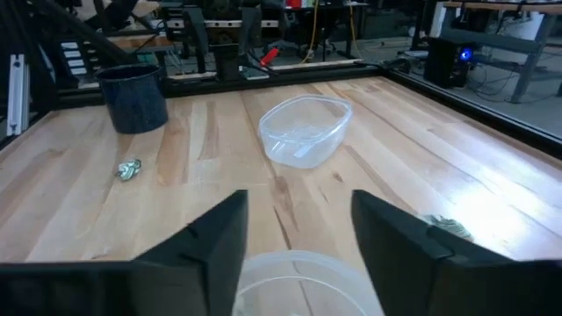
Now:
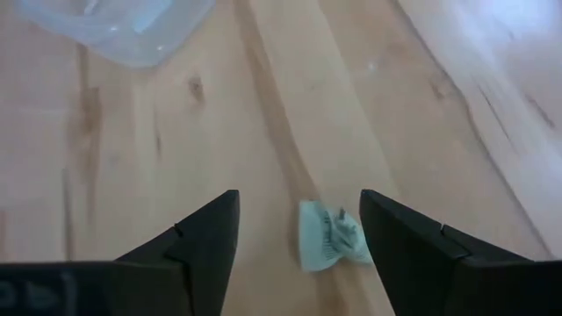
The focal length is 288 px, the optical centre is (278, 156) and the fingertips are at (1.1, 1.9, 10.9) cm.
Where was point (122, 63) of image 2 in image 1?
[294, 167]
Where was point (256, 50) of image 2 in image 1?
[364, 163]
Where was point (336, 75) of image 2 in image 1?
[410, 174]
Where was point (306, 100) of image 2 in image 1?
[398, 181]
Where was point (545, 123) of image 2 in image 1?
[530, 191]
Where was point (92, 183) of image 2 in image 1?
[291, 211]
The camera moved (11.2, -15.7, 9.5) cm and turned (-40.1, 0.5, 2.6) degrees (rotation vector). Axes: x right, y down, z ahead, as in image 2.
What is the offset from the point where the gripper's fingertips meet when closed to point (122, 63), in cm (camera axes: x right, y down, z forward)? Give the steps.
In image 1: (294, 167)
Lens distortion: small
With the camera's turn undone = (294, 167) rotated by (40.1, -0.5, -2.6) degrees = (290, -69)
Parallax in x = 290 - 122 = 168 px
Pixels from centre = 290 - 278 = 12 px
Depth = (focal length × move right - pixels from centre × move ahead) / parallax = (288 × 11.2 - 12 × 9.5) / 168 = (3225.6 - 114) / 168 = 3111.6 / 168 = 18.5 cm
Right of the camera ≈ -10.1 cm
Down from the camera ≈ -6.1 cm
Offset = (right, down, depth) - fingertips = (-10.1, -6.1, 18.5) - (1.1, 1.9, 10.9) = (-11.2, -8.0, 7.6) cm
Between the fingers? no
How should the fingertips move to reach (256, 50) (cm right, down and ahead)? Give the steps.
In image 1: (364, 163)
Lens distortion: small
With the camera's turn undone = (364, 163) rotated by (40.1, -0.5, -2.6) degrees = (380, -80)
Parallax in y = -80 - 50 = -130 px
Pixels from centre = -80 - 156 = -236 px
Depth = (focal length × move down - pixels from centre × move ahead) / parallax = (288 × (-15.7) - (-236) × 9.5) / (-130) = (-4521.6 - (-2242)) / (-130) = -2279.6 / (-130) = 17.5 cm
Right of the camera = (x - centre x) × depth / focal length = (256 - 278) × 17.5 / 288 = -1.3 cm
Down from the camera = (y - centre y) × depth / focal length = (50 - 156) × 17.5 / 288 = -6.4 cm
Offset = (right, down, depth) - fingertips = (-1.3, -6.4, 17.5) - (1.1, 1.9, 10.9) = (-2.4, -8.3, 6.6) cm
Between the fingers? no
